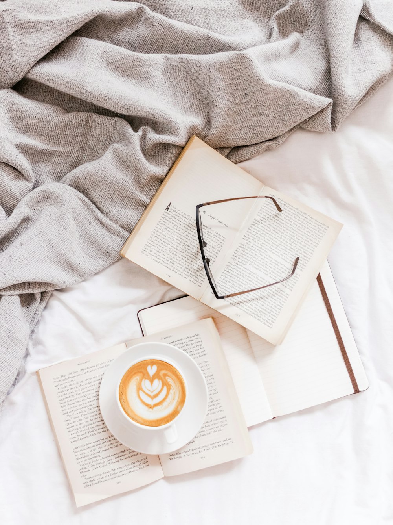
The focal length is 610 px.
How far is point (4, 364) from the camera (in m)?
0.80
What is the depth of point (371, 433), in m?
0.84
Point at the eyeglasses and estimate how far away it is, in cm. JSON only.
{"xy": [208, 260], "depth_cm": 85.3}
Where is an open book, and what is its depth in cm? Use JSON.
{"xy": [286, 363], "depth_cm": 85.8}
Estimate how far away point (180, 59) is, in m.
0.84
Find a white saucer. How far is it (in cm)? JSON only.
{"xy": [182, 421], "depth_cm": 82.2}
